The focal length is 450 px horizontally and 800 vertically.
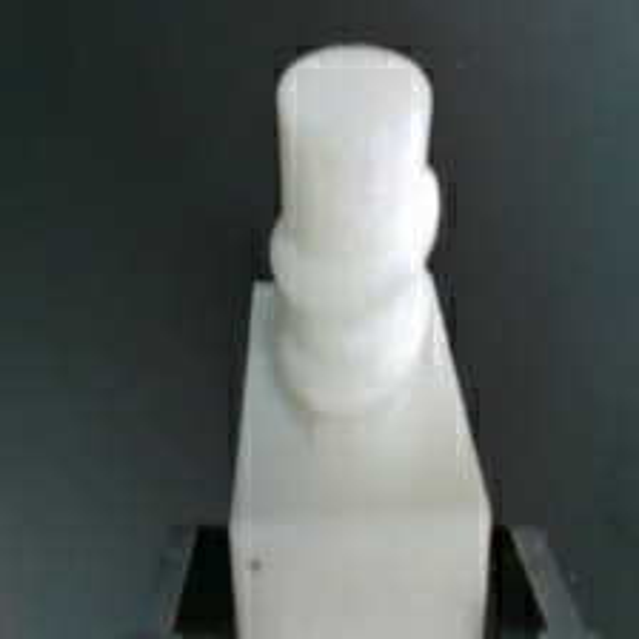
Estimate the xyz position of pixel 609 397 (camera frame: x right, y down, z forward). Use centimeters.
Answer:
(7.9, 1.3, 12.5)

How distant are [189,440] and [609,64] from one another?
0.121m

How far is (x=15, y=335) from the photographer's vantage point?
0.121 metres

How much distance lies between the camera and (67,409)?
0.125 meters

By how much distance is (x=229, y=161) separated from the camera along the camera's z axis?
114 millimetres

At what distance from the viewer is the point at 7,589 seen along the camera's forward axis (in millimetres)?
135

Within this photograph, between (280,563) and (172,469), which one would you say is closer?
(280,563)

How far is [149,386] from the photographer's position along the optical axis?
0.124 m

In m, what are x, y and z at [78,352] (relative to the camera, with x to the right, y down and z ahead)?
(-0.066, 0.006, 0.122)

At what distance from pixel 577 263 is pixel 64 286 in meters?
0.135

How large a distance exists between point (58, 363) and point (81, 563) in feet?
0.116

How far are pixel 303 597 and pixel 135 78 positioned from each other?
0.084m

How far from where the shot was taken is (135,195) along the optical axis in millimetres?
115

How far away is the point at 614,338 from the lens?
122 mm

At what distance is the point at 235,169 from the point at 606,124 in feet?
0.305

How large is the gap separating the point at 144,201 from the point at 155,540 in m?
0.056

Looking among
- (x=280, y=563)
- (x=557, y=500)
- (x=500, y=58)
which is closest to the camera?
(x=280, y=563)

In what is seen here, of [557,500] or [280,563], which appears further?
[557,500]

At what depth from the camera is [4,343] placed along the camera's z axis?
122mm

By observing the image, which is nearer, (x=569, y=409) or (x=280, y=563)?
(x=280, y=563)

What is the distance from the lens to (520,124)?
0.369ft

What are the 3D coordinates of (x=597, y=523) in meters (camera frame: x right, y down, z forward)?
(0.080, 0.034, 0.131)

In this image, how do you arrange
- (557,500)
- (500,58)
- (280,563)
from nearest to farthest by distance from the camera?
1. (280,563)
2. (500,58)
3. (557,500)
